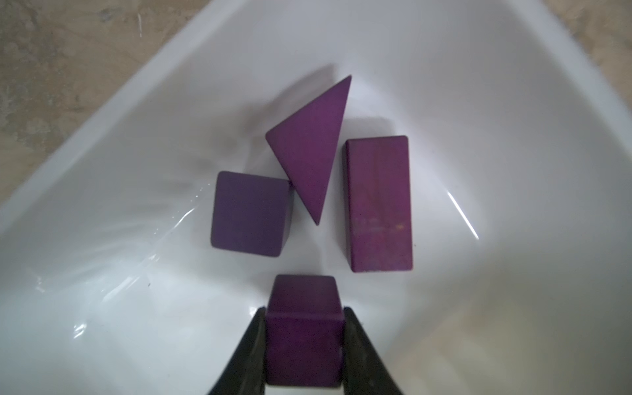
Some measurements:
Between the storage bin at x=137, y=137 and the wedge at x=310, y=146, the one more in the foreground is the storage bin.
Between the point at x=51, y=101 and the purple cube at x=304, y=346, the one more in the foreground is the purple cube at x=304, y=346.
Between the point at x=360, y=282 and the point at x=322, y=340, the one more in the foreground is the point at x=322, y=340.
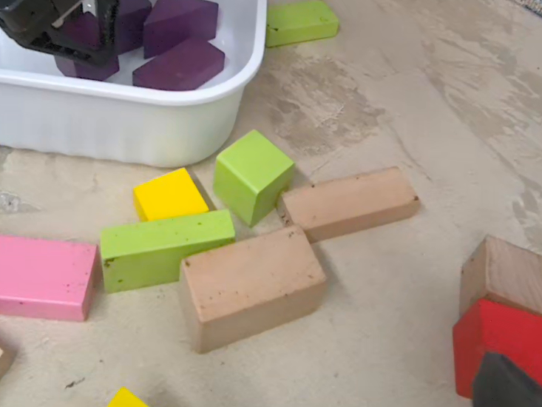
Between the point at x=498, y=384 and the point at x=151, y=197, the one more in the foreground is the point at x=498, y=384.
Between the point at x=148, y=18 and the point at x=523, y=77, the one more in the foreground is the point at x=148, y=18.
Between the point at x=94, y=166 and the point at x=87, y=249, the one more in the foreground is the point at x=87, y=249.
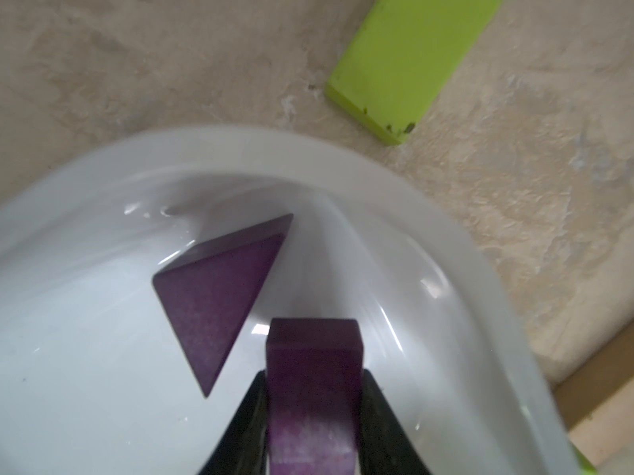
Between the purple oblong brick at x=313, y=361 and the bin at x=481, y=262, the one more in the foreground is the purple oblong brick.
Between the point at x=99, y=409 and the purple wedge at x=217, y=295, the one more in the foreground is the purple wedge at x=217, y=295.
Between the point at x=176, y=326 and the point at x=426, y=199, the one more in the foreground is the point at x=176, y=326.
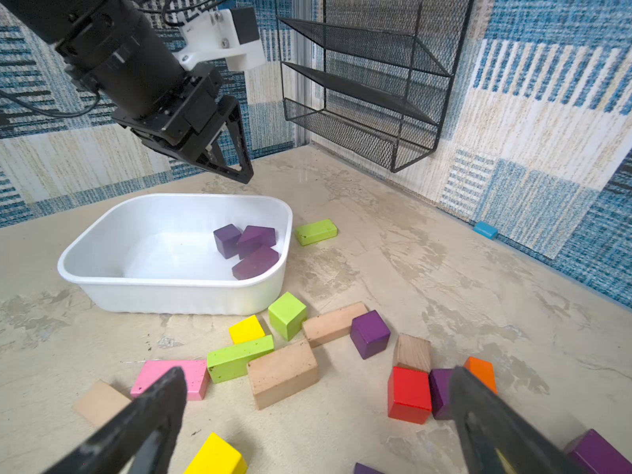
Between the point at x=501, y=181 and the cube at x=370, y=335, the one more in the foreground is the cube at x=370, y=335.
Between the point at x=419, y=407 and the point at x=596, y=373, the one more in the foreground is the point at x=419, y=407.
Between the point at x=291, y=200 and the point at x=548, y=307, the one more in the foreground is the point at x=548, y=307.
